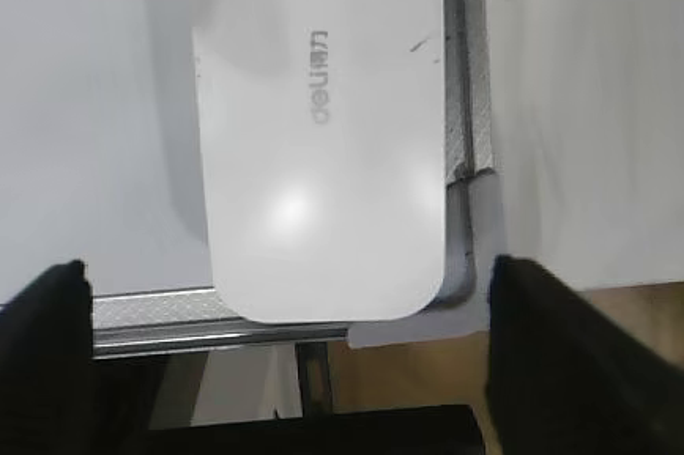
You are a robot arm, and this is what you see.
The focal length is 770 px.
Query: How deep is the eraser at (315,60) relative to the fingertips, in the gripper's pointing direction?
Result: That'd be 8.9 centimetres.
